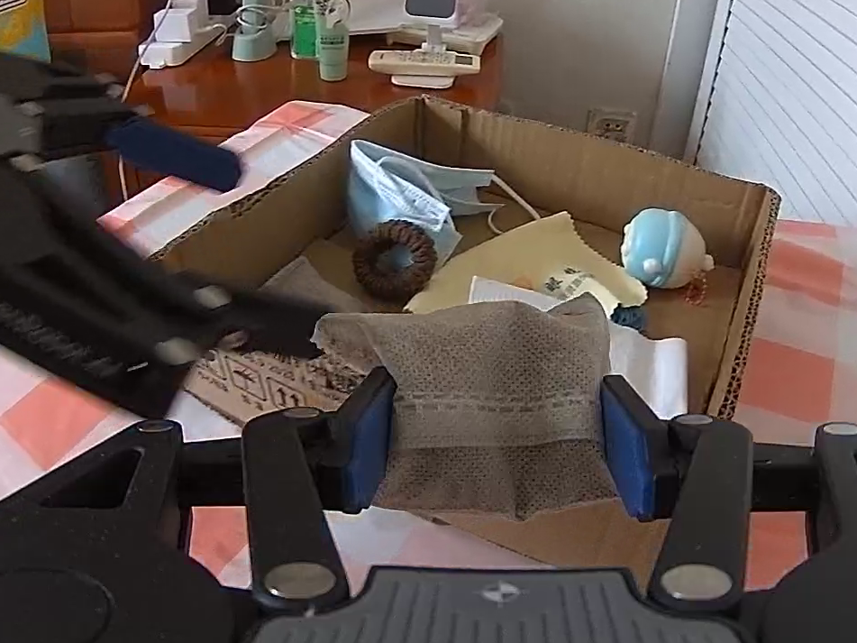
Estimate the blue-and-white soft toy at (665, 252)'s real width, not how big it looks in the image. 4.7 centimetres
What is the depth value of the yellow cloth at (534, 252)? 40.5 centimetres
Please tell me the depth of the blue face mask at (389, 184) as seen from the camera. 36.8 centimetres
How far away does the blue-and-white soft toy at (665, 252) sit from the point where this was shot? 37.0 centimetres
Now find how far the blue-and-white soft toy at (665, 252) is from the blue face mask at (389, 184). 15.8 centimetres
